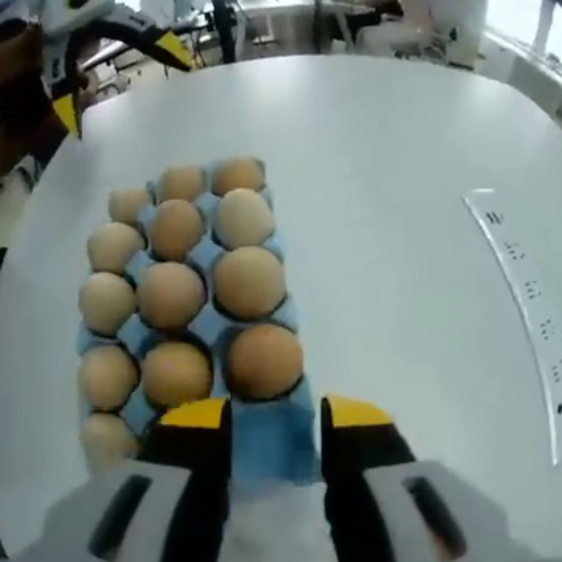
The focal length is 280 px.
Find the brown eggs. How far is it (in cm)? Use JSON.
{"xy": [247, 280], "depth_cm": 14.1}
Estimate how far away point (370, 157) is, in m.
0.26
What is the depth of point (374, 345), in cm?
16.7
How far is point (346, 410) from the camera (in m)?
0.09
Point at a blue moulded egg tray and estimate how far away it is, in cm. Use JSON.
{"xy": [276, 452], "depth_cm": 11.9}
